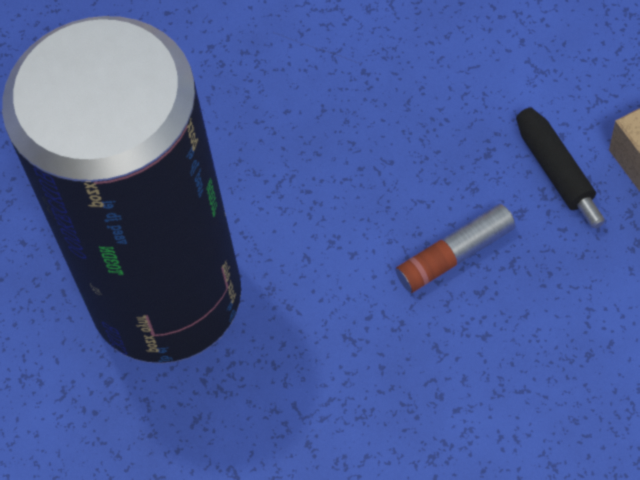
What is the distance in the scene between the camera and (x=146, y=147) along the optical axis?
1.343 ft

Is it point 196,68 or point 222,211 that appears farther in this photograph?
point 196,68

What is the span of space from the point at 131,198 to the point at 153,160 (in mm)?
16

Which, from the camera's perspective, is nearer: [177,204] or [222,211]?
[177,204]

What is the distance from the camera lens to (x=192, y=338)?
509 mm

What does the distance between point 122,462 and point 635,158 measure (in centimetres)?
20.4

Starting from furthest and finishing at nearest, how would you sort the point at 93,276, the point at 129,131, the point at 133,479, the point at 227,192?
1. the point at 227,192
2. the point at 133,479
3. the point at 93,276
4. the point at 129,131

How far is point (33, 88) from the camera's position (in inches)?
16.47

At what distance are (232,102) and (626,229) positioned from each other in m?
0.15

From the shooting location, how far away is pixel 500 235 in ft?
1.75

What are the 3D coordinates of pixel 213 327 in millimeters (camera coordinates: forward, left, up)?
(513, 36, -29)

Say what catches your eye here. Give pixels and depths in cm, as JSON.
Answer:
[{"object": "plug", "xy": [559, 165], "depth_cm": 53.9}]

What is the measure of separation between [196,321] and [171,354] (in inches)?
0.80

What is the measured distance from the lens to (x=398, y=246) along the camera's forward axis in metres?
0.54

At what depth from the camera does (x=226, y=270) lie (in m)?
0.50

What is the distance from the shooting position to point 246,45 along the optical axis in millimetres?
583

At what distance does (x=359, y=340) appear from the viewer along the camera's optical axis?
0.53 metres

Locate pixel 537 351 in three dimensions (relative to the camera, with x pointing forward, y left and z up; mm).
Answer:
(519, -73, -38)
